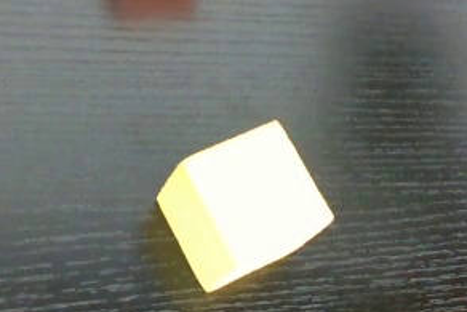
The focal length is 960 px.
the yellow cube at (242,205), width 2 inches
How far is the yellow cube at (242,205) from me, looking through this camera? 12 inches
